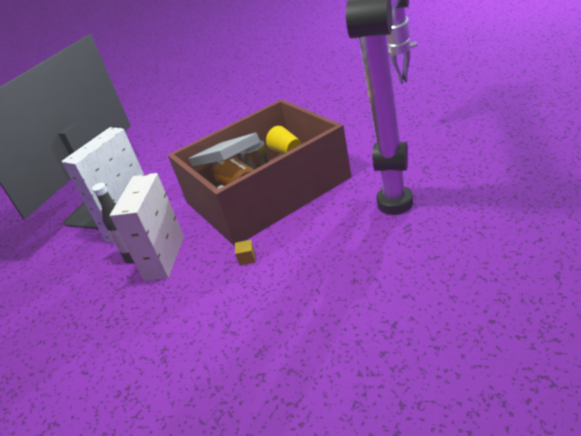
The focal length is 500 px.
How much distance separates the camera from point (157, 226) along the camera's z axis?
1.230 meters

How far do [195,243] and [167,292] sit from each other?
0.175 meters

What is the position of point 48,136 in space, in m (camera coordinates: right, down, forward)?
(-0.668, -0.224, 1.390)

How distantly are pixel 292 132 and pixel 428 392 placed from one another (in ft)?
3.081

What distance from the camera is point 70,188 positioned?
1.747 meters

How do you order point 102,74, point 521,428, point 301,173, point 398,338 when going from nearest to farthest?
point 521,428
point 398,338
point 301,173
point 102,74

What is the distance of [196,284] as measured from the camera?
121.9 centimetres

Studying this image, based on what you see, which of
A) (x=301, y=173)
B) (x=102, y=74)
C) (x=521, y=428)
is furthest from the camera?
(x=102, y=74)

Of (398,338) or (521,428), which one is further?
(398,338)

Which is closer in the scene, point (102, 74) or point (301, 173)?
point (301, 173)

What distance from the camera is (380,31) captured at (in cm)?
93.2

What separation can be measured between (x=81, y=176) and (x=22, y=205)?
0.634 ft

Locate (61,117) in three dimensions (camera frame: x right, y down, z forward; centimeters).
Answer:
(-64.9, -28.4, 142.6)

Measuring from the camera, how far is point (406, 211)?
1.269 meters

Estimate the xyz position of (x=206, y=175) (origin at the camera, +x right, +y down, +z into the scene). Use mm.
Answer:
(-251, -126, 1505)

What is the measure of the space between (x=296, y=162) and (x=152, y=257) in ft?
1.424

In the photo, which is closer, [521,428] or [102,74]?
[521,428]

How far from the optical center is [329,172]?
1.390m

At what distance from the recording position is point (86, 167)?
1.289 m

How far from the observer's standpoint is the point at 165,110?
2131mm

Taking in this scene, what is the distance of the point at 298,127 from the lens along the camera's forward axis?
1.537 metres

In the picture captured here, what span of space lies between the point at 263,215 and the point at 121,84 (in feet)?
5.188

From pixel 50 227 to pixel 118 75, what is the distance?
1327 mm
